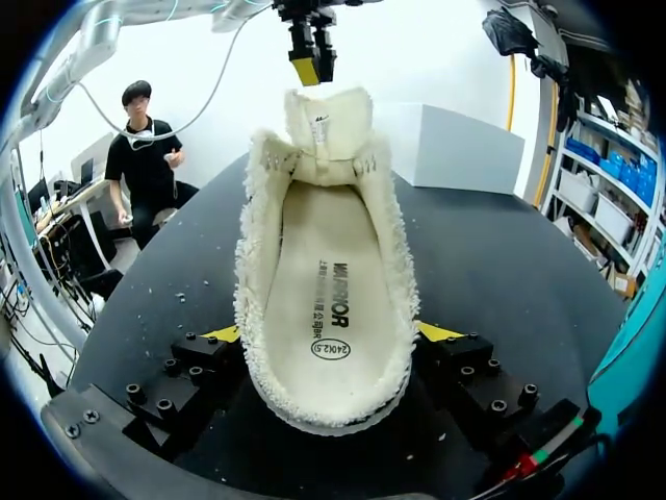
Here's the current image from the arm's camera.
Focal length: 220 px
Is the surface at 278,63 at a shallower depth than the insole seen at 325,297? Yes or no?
No
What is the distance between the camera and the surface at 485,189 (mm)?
364
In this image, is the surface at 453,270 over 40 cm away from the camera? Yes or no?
No
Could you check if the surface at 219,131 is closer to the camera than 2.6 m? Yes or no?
Yes
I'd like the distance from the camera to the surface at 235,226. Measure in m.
0.223
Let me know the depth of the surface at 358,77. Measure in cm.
117.0
